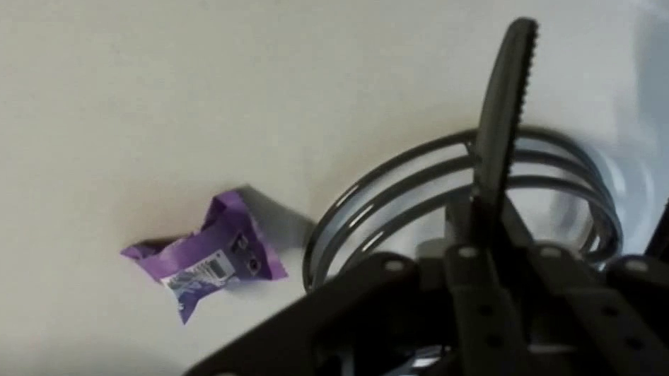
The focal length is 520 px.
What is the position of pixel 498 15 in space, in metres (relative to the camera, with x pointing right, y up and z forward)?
(0.062, 0.065, 0.191)

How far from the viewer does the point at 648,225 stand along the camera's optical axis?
0.990 feet

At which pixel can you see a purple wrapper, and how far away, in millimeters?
(218, 259), 226 millimeters

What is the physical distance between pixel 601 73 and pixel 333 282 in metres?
0.170

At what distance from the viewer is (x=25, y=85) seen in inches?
7.29

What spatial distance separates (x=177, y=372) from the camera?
320 mm

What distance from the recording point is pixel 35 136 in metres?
0.198

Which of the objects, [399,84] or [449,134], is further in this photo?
[449,134]

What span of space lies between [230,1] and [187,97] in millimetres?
41

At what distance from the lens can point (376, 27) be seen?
0.616 ft

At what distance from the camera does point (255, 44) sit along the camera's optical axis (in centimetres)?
18.6

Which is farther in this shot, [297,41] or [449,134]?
[449,134]

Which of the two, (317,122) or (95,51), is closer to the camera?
(95,51)

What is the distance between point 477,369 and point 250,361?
3.9 centimetres

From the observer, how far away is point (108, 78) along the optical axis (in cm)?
18.7

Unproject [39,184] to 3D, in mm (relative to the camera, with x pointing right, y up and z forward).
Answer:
(-113, 2, 213)

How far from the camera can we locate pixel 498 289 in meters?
0.104

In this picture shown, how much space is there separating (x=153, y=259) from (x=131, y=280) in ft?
0.123
